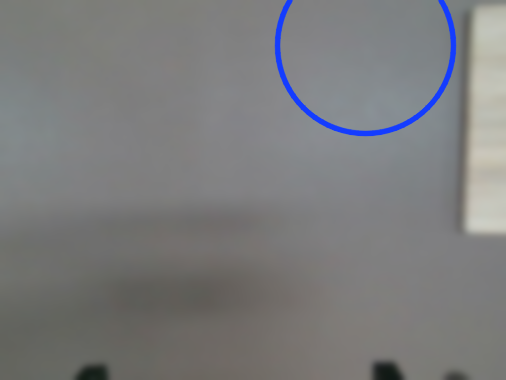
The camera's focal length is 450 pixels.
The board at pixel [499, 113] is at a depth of 0.47 m.
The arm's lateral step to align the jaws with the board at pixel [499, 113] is 0.25 m to the right.
